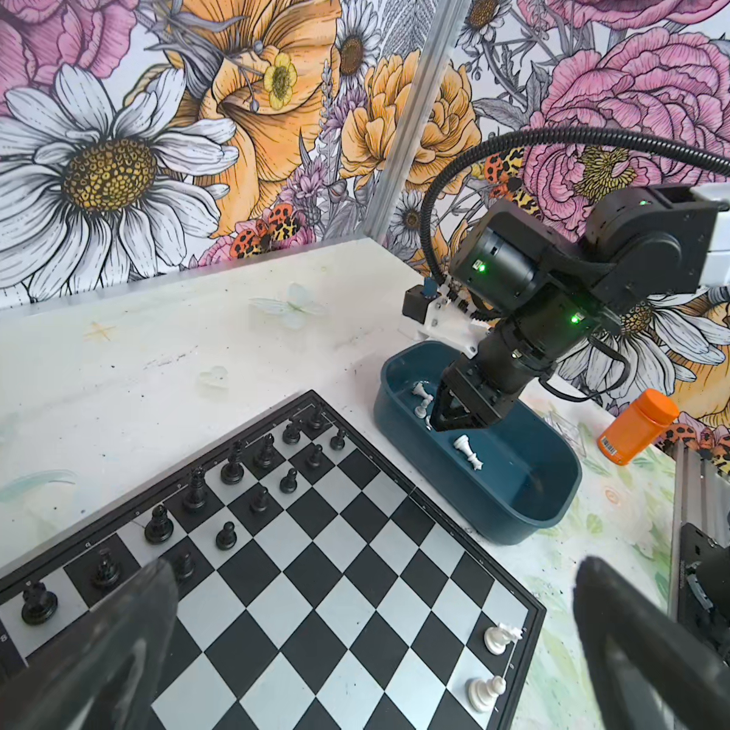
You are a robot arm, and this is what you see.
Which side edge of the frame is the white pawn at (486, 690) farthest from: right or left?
Left
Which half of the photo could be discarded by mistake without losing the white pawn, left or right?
Left
